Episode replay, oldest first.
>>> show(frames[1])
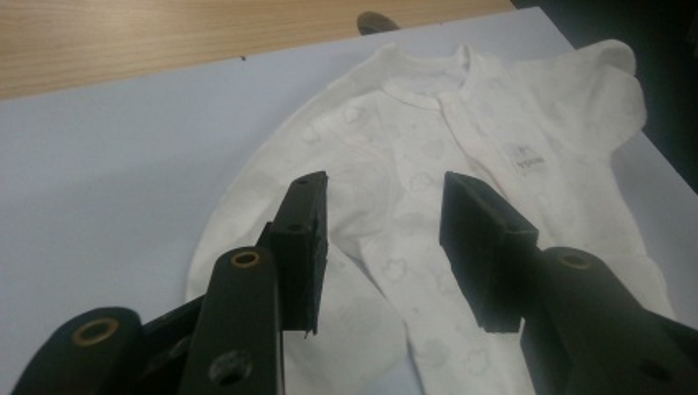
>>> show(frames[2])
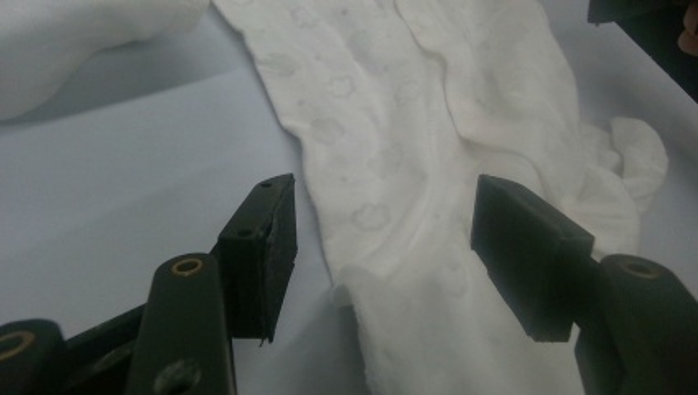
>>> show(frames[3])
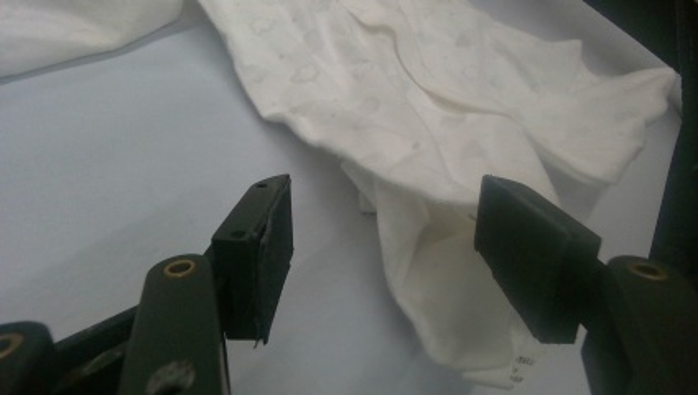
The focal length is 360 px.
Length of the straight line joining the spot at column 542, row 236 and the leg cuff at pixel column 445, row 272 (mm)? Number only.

64

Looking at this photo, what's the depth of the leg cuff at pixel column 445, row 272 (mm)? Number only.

137

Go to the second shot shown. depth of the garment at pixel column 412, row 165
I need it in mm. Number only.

170

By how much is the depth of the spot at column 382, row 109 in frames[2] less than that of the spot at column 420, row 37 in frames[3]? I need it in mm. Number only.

79

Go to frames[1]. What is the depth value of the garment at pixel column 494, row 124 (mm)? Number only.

290

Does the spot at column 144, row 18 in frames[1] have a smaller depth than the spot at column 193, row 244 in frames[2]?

No

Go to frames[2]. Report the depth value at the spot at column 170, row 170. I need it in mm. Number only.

127

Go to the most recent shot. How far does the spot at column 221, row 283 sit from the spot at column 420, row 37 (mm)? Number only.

244

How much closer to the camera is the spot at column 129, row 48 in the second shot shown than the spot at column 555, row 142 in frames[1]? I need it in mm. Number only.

175

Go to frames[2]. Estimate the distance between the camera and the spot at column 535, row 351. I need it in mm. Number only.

151

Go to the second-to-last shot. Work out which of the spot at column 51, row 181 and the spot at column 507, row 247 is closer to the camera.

spot at column 507, row 247

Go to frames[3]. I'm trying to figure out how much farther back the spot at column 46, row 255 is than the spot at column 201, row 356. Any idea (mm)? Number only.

75

